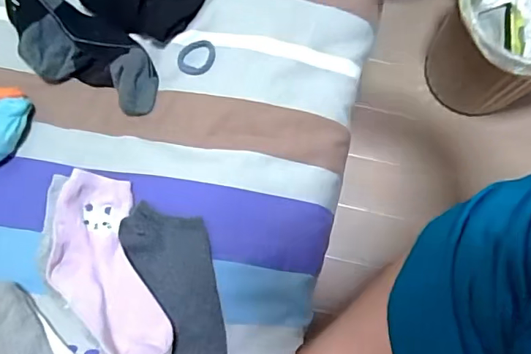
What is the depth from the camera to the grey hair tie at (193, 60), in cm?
50.2
